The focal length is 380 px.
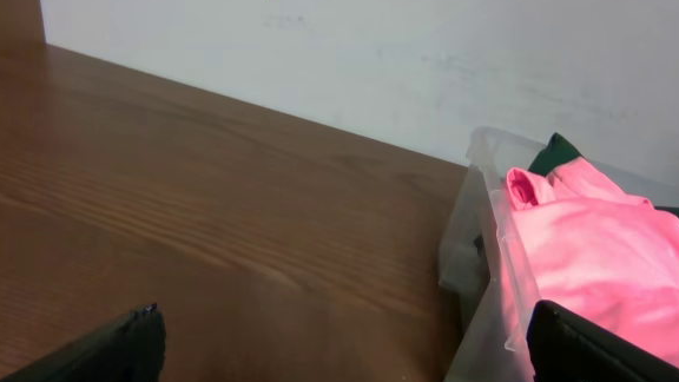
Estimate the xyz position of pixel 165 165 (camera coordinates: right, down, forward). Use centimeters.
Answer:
(-19.2, -2.8, 42.0)

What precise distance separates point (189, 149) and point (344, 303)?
27.2 cm

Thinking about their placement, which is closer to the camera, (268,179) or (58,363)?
(58,363)

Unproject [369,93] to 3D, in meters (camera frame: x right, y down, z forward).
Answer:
(0.046, -0.150, 0.590)

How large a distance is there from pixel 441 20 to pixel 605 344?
1.750ft

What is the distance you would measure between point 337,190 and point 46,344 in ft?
1.020

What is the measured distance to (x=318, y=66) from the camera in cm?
57.9

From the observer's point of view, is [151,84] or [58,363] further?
[151,84]

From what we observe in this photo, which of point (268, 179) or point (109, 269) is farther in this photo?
point (268, 179)

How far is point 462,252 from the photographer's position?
1.112ft

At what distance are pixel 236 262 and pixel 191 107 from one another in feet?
1.027

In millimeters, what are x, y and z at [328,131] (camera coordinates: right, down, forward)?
(-18, -94, 606)

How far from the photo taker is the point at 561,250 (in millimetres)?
219

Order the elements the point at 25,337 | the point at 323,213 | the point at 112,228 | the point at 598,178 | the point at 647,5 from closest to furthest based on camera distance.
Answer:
the point at 25,337
the point at 598,178
the point at 112,228
the point at 323,213
the point at 647,5

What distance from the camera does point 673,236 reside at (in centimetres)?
23.4

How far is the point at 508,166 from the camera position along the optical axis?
37.6 centimetres

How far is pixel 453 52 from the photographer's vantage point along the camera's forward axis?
544 mm

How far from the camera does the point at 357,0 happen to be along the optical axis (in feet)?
1.727

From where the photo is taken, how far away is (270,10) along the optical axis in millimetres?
547

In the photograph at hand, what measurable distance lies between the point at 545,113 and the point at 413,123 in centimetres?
19.5

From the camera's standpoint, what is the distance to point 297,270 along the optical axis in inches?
13.42

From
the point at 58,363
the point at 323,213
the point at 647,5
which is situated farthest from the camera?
the point at 647,5

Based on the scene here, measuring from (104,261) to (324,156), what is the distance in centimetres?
30.7
